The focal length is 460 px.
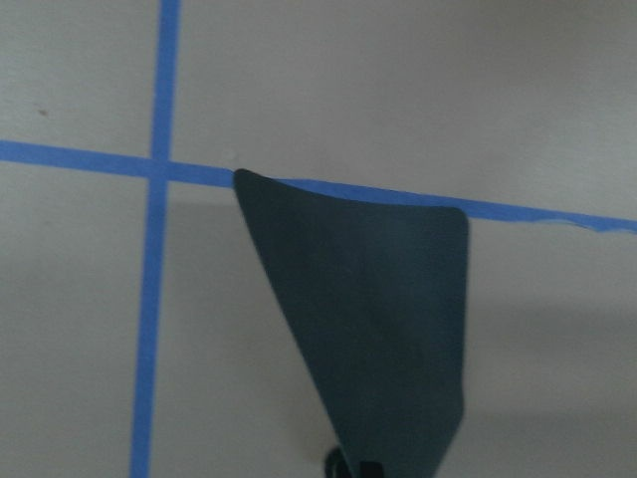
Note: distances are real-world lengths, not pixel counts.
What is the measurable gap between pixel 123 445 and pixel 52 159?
6.13 inches

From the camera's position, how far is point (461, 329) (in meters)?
0.27

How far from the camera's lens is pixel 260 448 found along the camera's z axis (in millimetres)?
261

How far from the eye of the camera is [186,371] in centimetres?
25.2

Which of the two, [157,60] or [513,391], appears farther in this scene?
[513,391]

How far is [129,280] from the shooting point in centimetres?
24.3

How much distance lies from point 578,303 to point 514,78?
14.4cm

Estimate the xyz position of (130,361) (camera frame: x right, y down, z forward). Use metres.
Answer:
(-0.101, 0.067, 0.246)

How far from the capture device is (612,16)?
0.28 m

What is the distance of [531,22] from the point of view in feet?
0.88

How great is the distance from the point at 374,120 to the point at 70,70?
157 millimetres

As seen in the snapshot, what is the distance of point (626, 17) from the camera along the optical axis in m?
0.28

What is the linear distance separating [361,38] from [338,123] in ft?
0.15

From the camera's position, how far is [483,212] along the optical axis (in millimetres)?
272

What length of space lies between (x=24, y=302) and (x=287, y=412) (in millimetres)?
152

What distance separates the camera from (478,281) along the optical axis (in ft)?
0.90

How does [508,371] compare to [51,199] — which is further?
[508,371]

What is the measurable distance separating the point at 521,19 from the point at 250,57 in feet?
0.52

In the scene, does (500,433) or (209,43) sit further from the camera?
(500,433)

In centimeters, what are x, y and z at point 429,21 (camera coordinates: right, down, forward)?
(6.1, -11.9, 25.3)

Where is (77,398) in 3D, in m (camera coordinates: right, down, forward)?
(-0.128, 0.085, 0.242)
